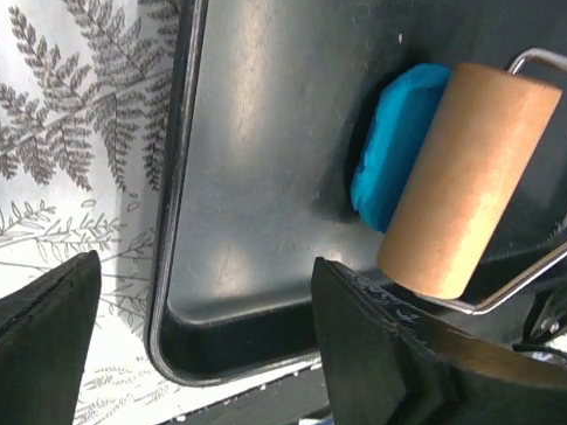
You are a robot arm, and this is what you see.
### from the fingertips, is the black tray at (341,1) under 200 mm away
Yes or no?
Yes

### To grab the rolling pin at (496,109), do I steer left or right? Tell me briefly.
Right!

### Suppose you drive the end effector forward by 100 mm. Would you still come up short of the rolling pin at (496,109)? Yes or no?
No

